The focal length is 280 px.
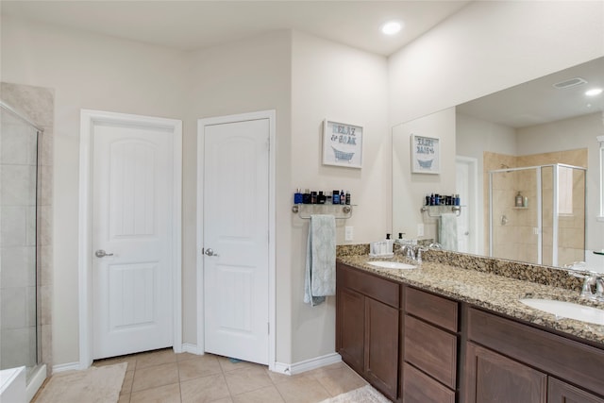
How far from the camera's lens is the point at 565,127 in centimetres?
156

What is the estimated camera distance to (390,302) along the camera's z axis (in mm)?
1834

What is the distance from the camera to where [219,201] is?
2482 millimetres

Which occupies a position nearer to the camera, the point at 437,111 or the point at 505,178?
the point at 505,178

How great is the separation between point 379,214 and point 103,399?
99.4 inches

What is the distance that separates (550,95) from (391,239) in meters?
1.48

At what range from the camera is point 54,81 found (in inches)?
88.8

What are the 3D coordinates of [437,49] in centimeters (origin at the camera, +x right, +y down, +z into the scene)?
(107, -120, 223)

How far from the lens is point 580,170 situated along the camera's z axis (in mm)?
1479

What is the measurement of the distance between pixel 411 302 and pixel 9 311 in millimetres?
2709

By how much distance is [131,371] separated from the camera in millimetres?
2281

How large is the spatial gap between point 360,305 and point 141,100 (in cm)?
251

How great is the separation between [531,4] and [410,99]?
0.95 meters

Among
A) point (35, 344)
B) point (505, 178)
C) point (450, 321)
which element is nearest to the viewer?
point (450, 321)

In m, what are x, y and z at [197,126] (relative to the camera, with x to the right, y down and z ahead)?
(-0.94, -0.67, 2.54)

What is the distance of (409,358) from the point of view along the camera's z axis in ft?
5.54

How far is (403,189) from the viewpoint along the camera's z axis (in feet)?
8.27

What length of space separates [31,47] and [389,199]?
318cm

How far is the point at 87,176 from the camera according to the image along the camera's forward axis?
7.59ft

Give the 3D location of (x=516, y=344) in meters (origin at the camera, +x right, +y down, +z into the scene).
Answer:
(0.89, 0.59, 1.17)

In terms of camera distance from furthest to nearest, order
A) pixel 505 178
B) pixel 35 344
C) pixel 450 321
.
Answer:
pixel 35 344, pixel 505 178, pixel 450 321

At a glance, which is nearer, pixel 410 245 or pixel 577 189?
pixel 577 189

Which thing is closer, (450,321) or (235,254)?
(450,321)
